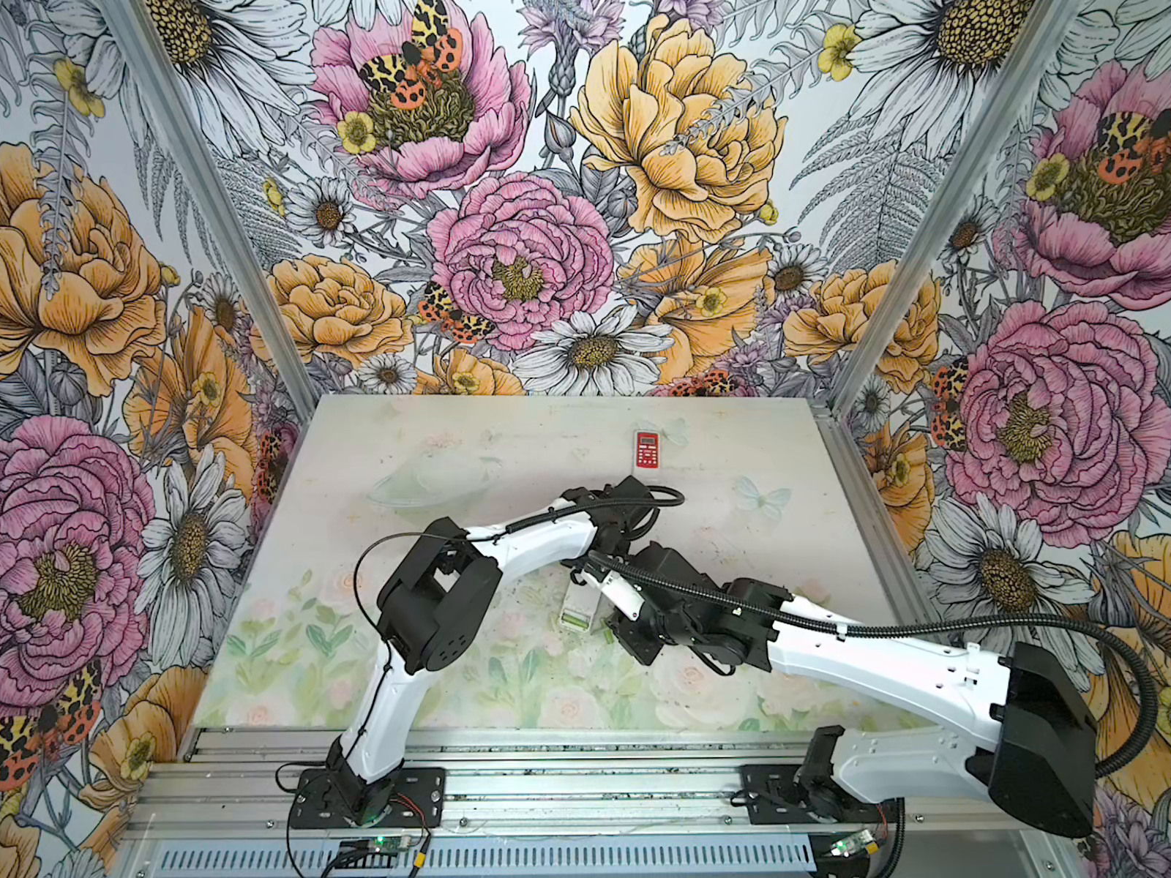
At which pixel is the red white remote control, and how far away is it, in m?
(646, 442), 1.153 m
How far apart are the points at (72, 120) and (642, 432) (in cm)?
98.2
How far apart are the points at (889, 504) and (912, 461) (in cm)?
11.1
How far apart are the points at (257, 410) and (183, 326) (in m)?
0.244
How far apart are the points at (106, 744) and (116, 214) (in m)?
0.678
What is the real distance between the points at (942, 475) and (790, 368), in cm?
37.4
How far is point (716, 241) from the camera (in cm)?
99.1
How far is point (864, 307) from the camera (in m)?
1.102
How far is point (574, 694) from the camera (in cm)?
84.9
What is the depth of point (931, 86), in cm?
80.9
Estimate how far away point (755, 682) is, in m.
0.855
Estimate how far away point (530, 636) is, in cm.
90.5
